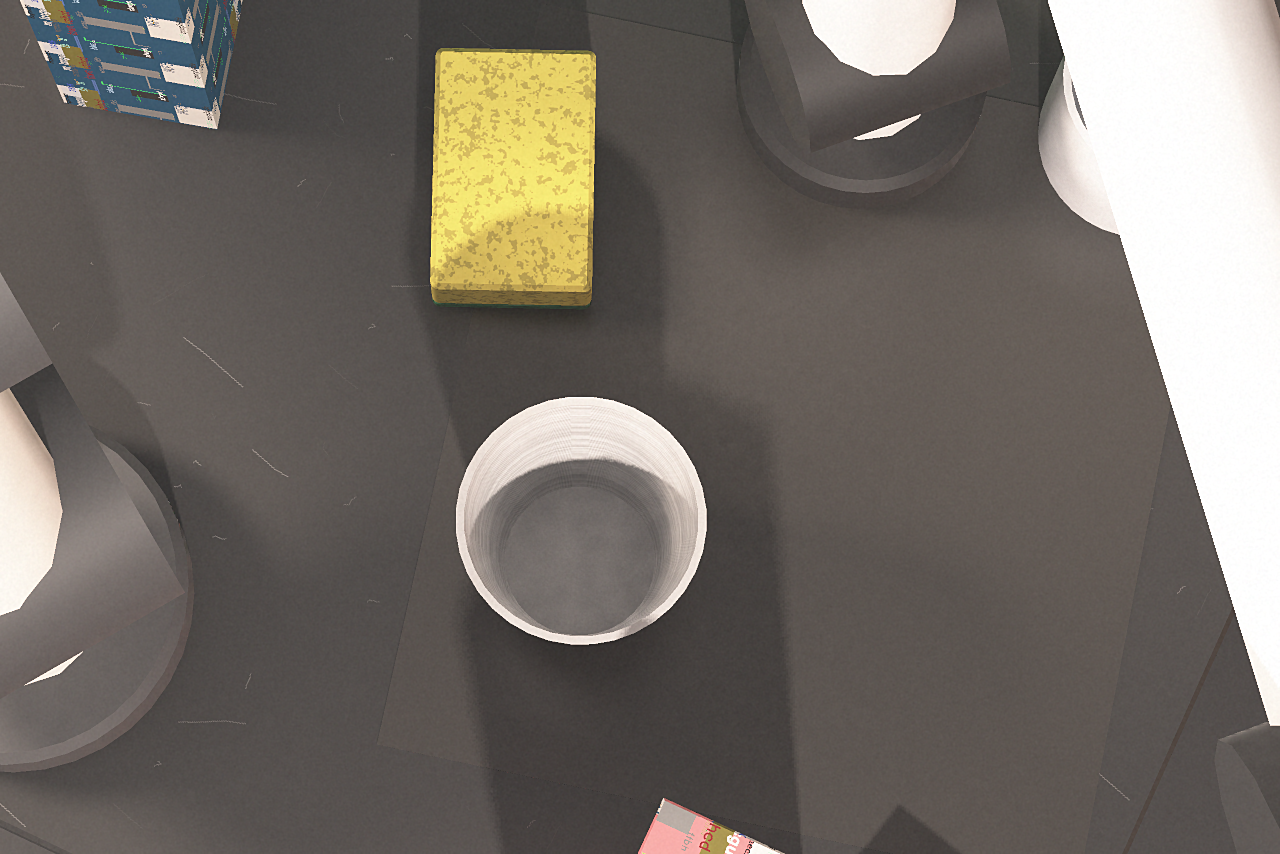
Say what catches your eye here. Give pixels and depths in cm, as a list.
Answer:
- sponge (513, 178): 169.6 cm

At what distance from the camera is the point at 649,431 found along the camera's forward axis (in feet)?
5.302

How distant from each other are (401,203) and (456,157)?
4.3 centimetres

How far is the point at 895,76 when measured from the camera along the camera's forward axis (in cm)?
161.9

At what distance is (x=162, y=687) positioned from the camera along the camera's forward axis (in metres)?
1.684

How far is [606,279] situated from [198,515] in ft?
0.597

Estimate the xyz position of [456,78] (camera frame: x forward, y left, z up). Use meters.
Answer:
(1.703, 0.070, 0.133)

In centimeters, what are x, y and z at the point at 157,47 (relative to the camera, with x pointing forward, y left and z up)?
(162.2, 17.6, 13.8)

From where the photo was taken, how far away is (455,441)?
5.622ft

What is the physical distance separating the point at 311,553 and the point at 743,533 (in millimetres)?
166

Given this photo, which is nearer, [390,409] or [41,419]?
[41,419]

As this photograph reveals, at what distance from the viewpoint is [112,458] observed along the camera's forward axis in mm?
1675

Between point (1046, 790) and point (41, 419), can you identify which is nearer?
point (41, 419)

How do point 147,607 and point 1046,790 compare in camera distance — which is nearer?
point 147,607

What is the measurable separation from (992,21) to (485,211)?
21.2 centimetres

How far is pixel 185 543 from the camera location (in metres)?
1.690

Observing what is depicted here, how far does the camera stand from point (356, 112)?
5.698 feet

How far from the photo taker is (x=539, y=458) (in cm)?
166.2
